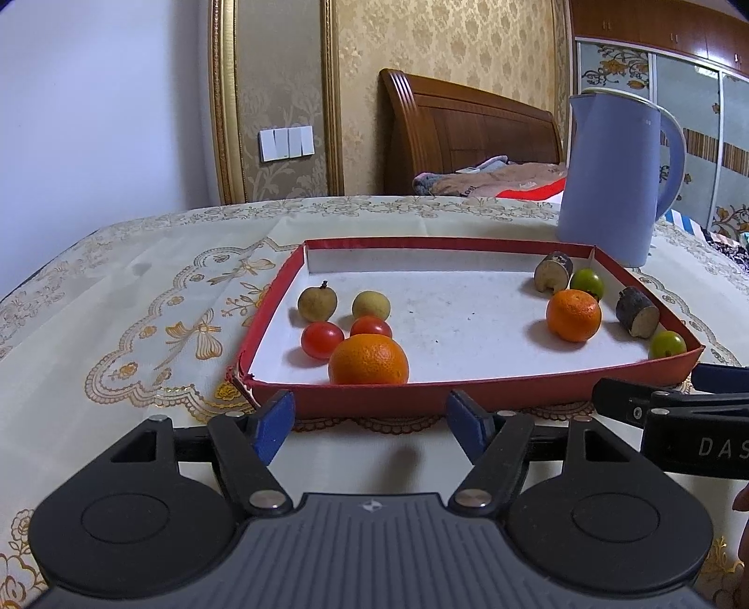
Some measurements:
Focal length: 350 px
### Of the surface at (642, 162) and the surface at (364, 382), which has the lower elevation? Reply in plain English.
Of the surface at (642, 162) and the surface at (364, 382), the surface at (364, 382) is lower.

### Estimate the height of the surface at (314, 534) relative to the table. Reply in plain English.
Relative to the table, the height of the surface at (314, 534) is 3.6 inches.

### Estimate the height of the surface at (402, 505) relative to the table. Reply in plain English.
The surface at (402, 505) is 3.5 inches above the table.

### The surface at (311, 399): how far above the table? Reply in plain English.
Relative to the table, the height of the surface at (311, 399) is 0.9 inches.

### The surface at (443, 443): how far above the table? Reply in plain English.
The surface at (443, 443) is 0.0 inches above the table.

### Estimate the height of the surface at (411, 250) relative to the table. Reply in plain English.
Measured up from the table, the surface at (411, 250) is at 0.9 inches.

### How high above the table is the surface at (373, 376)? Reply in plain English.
The surface at (373, 376) is 1.3 inches above the table.

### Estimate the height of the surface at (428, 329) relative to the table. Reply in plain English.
The surface at (428, 329) is 0.0 inches above the table.

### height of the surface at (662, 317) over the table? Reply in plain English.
Measured up from the table, the surface at (662, 317) is at 1.0 inches.

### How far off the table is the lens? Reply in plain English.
The camera is 5.9 inches above the table.

